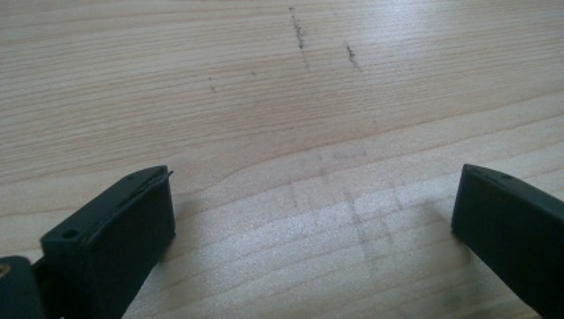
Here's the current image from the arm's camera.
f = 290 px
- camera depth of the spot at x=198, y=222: 10.1cm
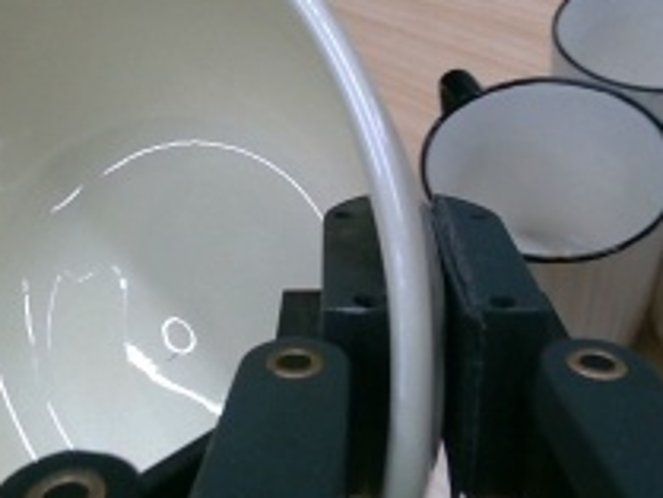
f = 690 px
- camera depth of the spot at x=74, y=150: 17.8cm
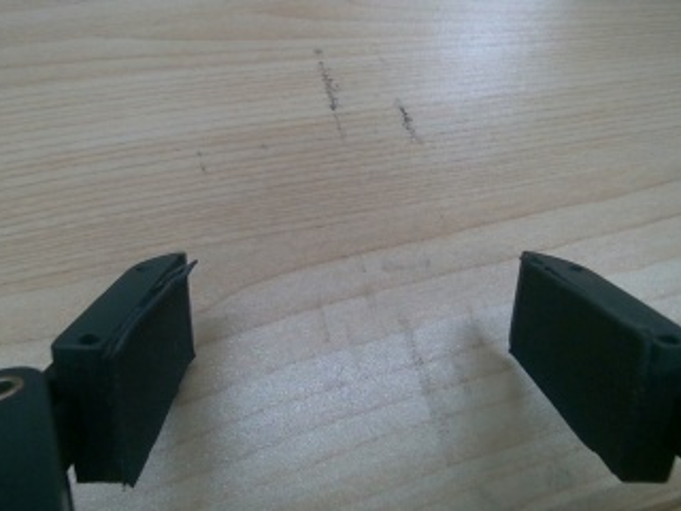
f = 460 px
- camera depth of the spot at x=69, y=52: 15.2cm
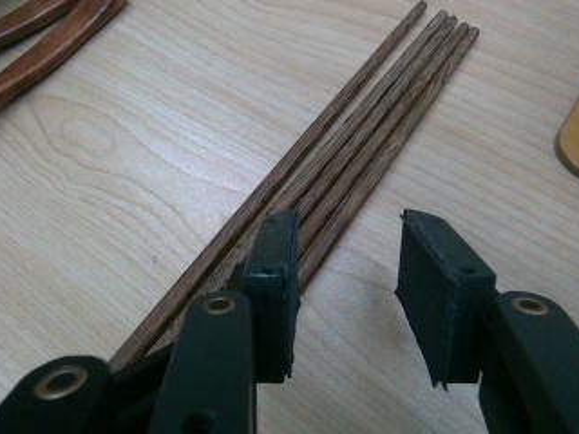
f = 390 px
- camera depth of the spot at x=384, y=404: 11.2cm
